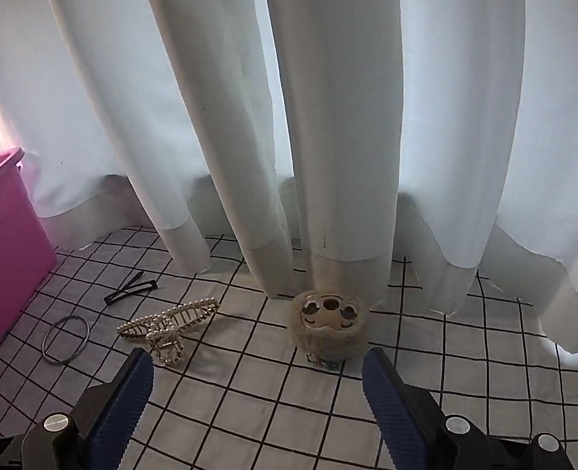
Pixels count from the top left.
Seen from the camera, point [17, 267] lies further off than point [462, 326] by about 1.9 inches.
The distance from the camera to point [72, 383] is 11.1 inches.
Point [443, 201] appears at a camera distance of 11.1 inches.
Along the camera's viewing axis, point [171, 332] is 11.4 inches out.
